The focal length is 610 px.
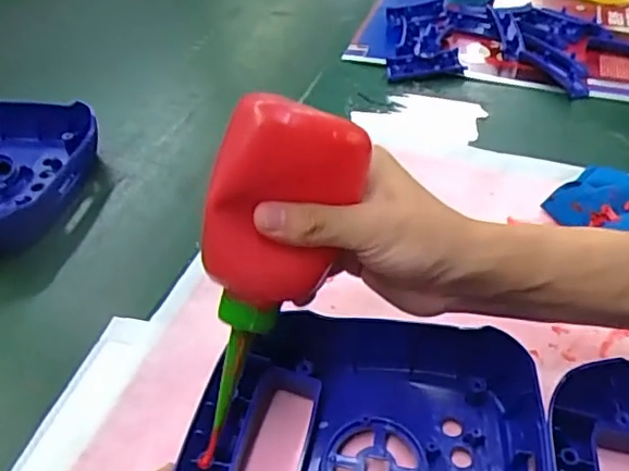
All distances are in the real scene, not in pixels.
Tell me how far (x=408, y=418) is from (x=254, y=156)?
18.2 centimetres

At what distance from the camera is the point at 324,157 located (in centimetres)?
27.8

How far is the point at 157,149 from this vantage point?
0.571 m

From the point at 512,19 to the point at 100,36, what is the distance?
55.2 centimetres

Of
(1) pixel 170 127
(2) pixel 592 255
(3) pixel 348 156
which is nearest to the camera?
(3) pixel 348 156

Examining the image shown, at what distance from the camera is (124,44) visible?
871 millimetres

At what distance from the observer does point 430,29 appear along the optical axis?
67.6cm

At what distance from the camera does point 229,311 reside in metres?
0.298

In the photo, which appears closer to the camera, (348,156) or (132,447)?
(348,156)

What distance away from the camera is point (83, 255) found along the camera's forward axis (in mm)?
469

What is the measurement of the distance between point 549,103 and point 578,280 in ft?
1.127

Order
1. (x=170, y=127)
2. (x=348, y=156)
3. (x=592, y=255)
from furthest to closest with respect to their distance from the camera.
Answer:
(x=170, y=127)
(x=592, y=255)
(x=348, y=156)

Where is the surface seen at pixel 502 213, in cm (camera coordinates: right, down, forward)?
(15.0, -1.7, 48.6)

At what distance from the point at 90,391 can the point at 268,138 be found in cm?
20.4

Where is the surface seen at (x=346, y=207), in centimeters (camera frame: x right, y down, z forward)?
(1.5, -1.4, 29.4)

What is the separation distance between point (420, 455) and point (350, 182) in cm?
15.4

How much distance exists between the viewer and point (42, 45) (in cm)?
85.9

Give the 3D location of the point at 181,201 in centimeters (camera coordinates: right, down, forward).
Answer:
(-11.7, -3.0, 54.3)

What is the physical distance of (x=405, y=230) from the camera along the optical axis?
11.56 inches

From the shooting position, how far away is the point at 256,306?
0.296 metres

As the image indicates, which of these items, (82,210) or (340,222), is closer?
(340,222)

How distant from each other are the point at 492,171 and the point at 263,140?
0.308 m

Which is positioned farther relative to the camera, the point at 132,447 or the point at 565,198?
the point at 565,198
